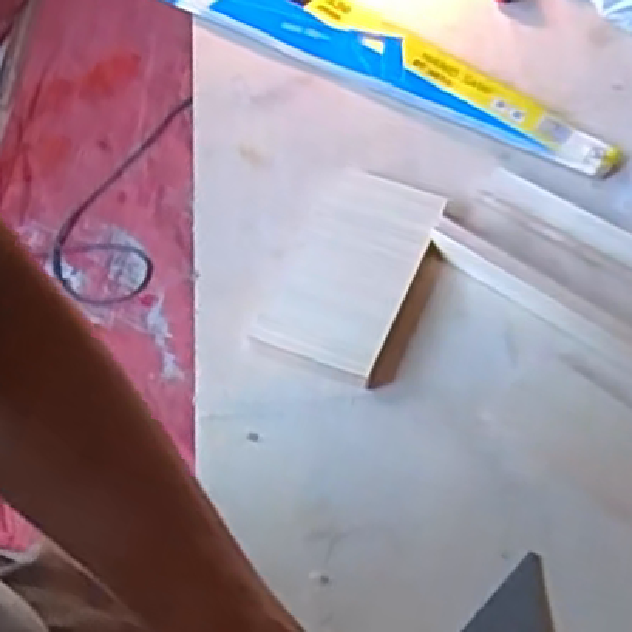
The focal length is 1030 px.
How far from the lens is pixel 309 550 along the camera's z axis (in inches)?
30.44

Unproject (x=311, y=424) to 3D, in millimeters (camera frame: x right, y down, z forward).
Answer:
(-3, 86, 830)

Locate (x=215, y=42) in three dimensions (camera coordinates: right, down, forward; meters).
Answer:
(-0.105, -0.289, 1.091)

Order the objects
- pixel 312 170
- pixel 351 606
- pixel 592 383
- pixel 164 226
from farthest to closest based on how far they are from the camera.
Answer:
pixel 164 226 → pixel 312 170 → pixel 592 383 → pixel 351 606

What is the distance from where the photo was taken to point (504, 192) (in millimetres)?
950

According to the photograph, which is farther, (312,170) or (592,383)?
(312,170)

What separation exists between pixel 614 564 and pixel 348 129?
477mm

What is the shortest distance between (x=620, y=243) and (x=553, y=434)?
0.200 m

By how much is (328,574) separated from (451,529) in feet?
0.328

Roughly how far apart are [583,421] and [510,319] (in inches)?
4.34

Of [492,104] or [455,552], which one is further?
[492,104]

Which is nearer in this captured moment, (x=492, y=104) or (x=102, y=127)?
(x=492, y=104)

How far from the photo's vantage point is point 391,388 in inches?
33.69

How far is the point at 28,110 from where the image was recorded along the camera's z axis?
2108 millimetres

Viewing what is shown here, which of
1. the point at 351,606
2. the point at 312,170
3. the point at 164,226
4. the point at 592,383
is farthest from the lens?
the point at 164,226

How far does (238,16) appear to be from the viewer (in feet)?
3.549

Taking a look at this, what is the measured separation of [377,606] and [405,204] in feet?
1.194

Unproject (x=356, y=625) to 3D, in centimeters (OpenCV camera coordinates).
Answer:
(3.0, 22.1, 74.3)

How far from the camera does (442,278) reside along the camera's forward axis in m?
0.903

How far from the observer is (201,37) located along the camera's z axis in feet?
3.603

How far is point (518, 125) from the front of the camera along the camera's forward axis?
39.52 inches

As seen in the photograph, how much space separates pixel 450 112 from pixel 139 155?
3.476ft

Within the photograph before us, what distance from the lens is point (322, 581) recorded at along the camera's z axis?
761 millimetres
